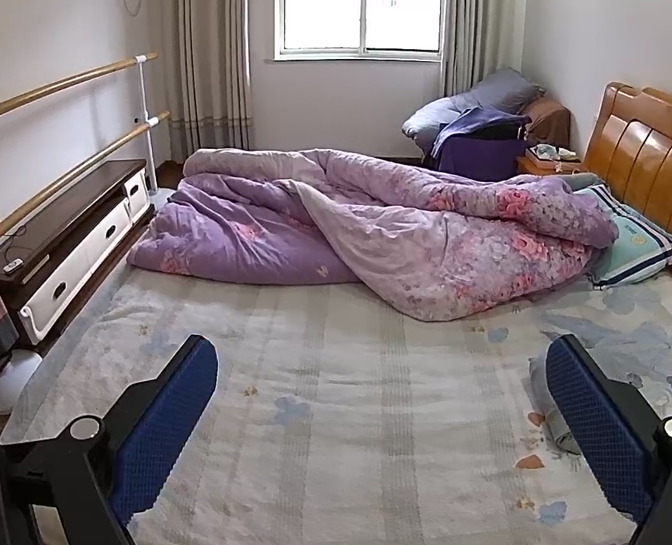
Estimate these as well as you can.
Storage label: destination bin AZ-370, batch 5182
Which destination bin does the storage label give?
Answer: The label gives AZ-370 as the destination bin.
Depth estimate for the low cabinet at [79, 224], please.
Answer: about 2.02 metres
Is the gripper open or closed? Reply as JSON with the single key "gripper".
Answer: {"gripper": "open"}
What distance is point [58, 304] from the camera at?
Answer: about 1.72 metres
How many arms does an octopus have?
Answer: Eight arms
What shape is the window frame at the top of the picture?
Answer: The window frame is rectangular.
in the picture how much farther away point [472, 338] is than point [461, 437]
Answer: about 0.30 metres
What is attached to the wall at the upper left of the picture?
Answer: It is a pair of wooden rails, one above the other, on a white support.
